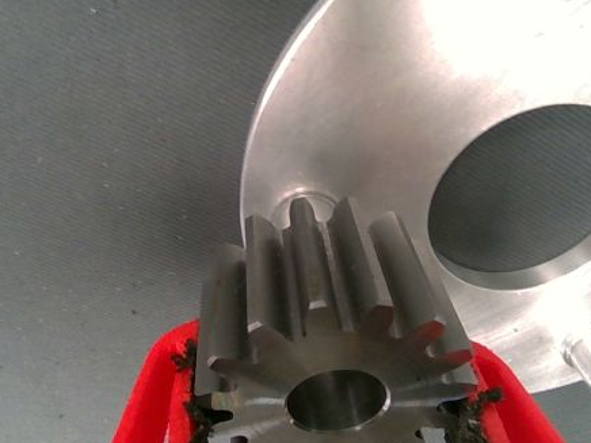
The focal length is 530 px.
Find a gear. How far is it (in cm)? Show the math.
Pixel: (334, 354)
Edge pixels: (199, 397), (440, 285)
Size in the image = √((440 - 199)² + (397 - 285)²) = 266 px
True size ≈ 3.7 cm
Distance from the camera = focal length × true size / size in the image = 530 × 3.7 / 266 = 7.4 cm
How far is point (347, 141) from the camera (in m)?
0.112
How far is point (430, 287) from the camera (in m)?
0.073
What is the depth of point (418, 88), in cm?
10.7
